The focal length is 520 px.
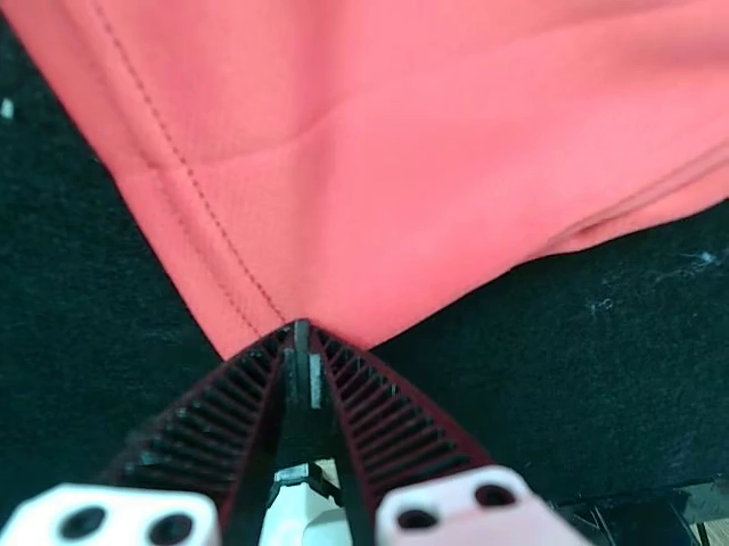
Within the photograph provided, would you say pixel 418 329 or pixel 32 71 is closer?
pixel 32 71

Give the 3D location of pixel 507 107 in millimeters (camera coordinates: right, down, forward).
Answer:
(38, -39, 128)

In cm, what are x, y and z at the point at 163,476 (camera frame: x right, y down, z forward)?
(-3.0, 3.3, 8.2)

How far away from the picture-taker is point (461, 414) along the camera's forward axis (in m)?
0.18

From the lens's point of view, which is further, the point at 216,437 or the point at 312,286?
the point at 312,286

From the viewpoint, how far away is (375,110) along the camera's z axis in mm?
125

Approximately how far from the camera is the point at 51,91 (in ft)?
0.38

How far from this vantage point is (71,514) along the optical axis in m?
0.07

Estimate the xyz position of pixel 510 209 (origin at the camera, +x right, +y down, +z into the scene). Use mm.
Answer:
(42, -14, 135)

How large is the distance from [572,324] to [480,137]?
7.3 centimetres

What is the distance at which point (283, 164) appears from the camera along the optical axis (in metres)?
0.13

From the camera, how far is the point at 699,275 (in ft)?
0.52

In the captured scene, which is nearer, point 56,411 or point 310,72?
point 310,72

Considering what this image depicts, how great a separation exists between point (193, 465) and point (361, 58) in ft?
0.30

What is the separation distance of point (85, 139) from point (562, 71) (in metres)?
0.11

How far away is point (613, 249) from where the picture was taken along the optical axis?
0.15 m

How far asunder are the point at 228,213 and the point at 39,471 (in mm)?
133

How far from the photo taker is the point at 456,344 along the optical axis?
16.8 centimetres

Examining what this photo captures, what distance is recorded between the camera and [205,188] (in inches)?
4.94

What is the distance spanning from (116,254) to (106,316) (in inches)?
0.87

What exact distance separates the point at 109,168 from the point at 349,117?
59mm
